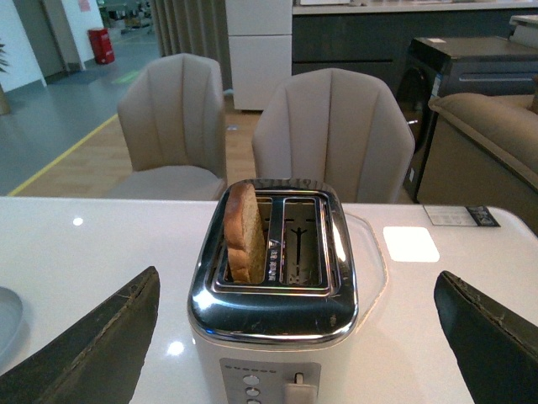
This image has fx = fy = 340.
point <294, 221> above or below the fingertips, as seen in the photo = above
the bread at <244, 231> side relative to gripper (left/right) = left
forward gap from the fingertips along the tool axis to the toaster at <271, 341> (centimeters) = 10
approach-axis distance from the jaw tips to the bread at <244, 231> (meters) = 0.20
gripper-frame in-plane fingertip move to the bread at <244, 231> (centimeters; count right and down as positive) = -3, 12
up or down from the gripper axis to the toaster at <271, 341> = down
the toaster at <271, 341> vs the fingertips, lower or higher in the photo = lower
